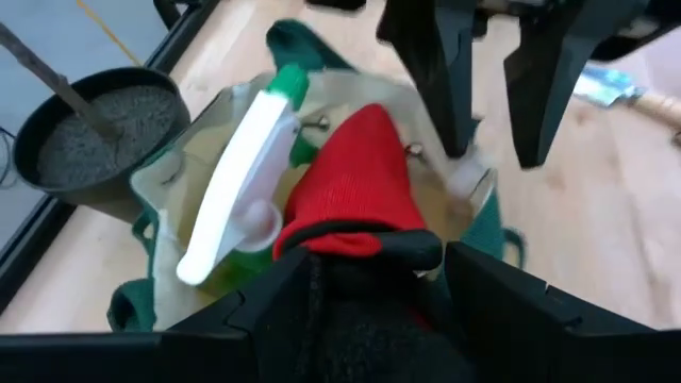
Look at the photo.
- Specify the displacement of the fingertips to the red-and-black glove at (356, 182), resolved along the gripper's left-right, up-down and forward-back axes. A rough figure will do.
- left: 0.01 m; up: 0.02 m; forward: 0.02 m
